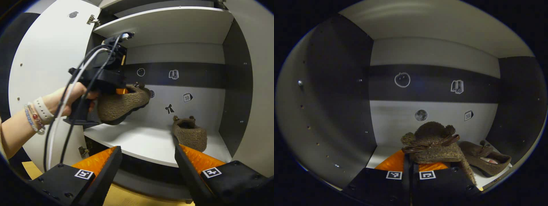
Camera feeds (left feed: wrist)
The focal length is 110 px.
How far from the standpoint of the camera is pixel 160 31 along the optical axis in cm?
33.7

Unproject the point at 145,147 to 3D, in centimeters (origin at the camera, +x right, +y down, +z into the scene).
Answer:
(2.2, 14.7, 29.6)

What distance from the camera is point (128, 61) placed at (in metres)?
0.545

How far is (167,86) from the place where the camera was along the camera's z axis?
46.2cm

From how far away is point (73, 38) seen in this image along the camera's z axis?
271mm

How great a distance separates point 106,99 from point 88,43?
296mm

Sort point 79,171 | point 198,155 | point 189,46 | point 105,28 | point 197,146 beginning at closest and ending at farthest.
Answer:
point 79,171 → point 198,155 → point 197,146 → point 105,28 → point 189,46

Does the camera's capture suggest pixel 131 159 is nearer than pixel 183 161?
No

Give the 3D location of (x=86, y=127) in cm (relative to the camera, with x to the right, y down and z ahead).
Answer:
(-20.5, 11.1, 40.1)

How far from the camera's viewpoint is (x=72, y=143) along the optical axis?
321 millimetres

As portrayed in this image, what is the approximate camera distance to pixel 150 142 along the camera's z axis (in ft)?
1.066

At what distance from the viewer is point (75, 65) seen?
314mm

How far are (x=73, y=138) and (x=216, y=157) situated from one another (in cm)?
45.6

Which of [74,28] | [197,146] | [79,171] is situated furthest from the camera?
[74,28]

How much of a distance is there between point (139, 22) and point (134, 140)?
0.460 meters

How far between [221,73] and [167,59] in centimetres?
25.2

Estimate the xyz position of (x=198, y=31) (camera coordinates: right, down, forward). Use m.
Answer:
(0.224, -0.303, 0.274)

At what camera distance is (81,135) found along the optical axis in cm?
35.8

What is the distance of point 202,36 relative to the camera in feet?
1.015

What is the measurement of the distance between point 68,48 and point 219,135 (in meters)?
0.665

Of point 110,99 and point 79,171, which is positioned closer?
point 79,171

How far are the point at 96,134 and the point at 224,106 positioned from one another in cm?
49.6

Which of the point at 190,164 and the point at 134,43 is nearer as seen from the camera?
the point at 190,164
